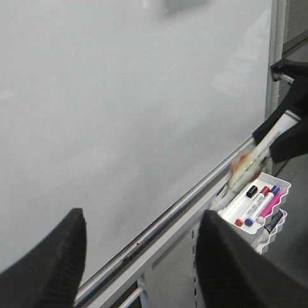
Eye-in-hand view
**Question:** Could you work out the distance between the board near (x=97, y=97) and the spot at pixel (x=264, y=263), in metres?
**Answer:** 0.277 m

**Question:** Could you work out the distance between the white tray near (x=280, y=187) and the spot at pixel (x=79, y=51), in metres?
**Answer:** 0.610 m

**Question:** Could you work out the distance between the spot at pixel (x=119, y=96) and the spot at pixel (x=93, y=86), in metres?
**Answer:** 0.039 m

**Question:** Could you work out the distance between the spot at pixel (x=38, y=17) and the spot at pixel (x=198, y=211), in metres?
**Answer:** 0.429 m

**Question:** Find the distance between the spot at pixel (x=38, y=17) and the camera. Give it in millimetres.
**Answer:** 260 mm

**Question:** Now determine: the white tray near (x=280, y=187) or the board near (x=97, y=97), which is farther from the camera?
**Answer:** The white tray

